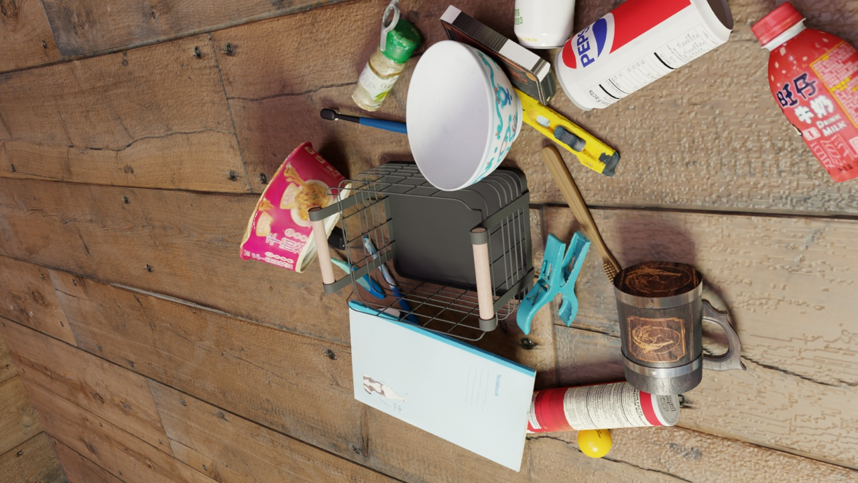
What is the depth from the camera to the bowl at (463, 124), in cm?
62.1
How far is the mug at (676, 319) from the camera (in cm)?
60.0
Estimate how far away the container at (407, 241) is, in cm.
71.5
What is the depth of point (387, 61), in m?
0.69
